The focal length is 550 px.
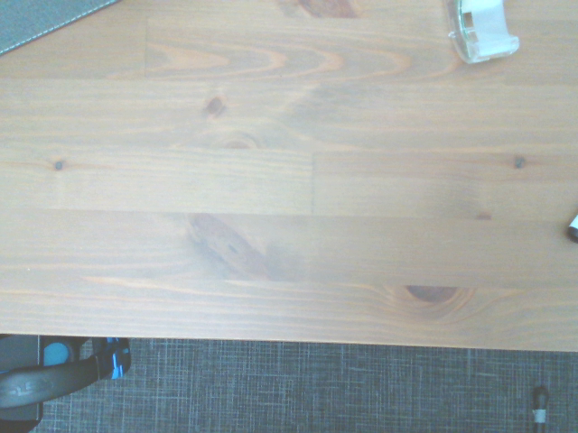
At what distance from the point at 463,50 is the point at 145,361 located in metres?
0.807

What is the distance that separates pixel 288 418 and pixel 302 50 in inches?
29.85

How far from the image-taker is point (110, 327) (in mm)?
366

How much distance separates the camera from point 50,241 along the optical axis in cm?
37.1

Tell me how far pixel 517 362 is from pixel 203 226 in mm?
787

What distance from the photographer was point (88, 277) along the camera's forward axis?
369 mm

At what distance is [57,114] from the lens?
1.237 ft

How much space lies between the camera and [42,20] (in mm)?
380

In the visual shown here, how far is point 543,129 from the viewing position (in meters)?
0.370

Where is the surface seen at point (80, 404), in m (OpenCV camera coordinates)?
(-0.371, 0.343, 0.981)

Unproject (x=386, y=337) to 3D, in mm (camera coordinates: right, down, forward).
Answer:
(62, 82, 357)

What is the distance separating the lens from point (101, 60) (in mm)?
378

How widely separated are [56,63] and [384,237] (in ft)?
0.830

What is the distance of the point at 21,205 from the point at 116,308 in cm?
9.6

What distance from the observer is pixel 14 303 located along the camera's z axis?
14.57 inches

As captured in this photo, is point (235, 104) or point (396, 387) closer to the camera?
point (235, 104)

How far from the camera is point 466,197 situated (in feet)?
1.199

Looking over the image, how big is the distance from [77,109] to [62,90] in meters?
0.017

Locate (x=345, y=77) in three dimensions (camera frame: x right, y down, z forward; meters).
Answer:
(0.038, -0.091, 0.373)

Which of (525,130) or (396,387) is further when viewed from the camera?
(396,387)

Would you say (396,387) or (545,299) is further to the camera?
(396,387)
